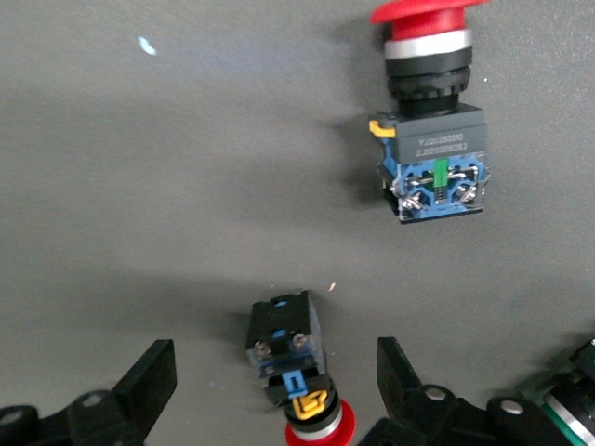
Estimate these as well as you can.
(1) So how far away from us is the spot at pixel (x=433, y=211) in this picture?
A) 45.0 cm
B) 14.3 cm
C) 25.4 cm
Solution: B)
(2) does the spot at pixel (x=458, y=225) sit closer to the lens than the spot at pixel (x=479, y=124) does
A) Yes
B) No
Solution: B)
(3) Compute the depth of the spot at pixel (x=163, y=365) in camera coordinates.
A) 7.9 cm
B) 24.8 cm
C) 14.0 cm
Solution: C)
(4) what's the real distance the spot at pixel (x=433, y=211) to the spot at pixel (x=163, y=365)
A) 105.3 cm
B) 25.1 cm
C) 51.4 cm
D) 12.3 cm
Solution: D)
